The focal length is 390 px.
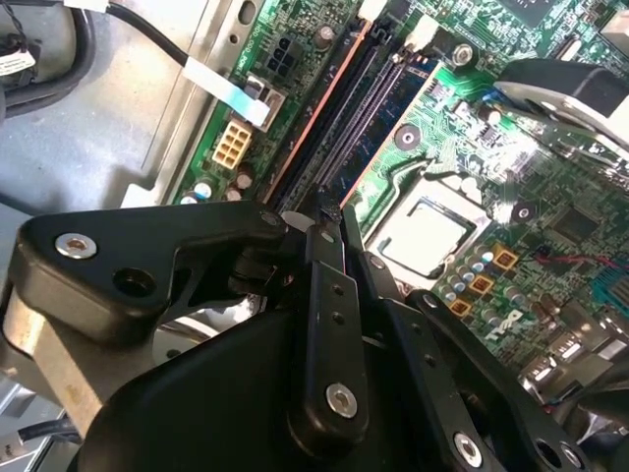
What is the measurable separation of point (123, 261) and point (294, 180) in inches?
4.30

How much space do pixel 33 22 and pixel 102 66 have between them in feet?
0.10

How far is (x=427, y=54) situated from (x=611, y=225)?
5.53 inches

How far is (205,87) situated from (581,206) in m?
0.19

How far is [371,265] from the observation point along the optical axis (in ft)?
0.41

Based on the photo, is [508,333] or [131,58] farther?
[508,333]

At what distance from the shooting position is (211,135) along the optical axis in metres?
0.17

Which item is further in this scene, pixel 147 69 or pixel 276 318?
pixel 147 69

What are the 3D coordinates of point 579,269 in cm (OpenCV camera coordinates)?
(14.9, 1.9, 21.6)

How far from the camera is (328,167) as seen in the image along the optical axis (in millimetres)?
175

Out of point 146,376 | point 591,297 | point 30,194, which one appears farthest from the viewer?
point 591,297

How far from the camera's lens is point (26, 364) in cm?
7.3

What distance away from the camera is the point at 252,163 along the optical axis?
0.561ft

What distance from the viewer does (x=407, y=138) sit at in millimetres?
176

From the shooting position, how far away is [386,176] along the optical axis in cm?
18.4

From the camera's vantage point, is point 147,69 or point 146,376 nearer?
point 146,376

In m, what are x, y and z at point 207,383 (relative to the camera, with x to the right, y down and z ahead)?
(-0.017, 0.024, 0.063)

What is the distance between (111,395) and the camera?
0.195 feet

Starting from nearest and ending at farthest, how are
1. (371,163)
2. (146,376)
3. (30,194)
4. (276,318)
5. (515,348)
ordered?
(146,376) → (276,318) → (371,163) → (30,194) → (515,348)

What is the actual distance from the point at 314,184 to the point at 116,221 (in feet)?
0.34

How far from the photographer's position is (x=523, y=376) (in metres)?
0.25

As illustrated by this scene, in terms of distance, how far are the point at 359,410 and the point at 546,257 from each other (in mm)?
189

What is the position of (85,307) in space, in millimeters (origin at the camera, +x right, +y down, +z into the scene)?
(-39, 12, 65)
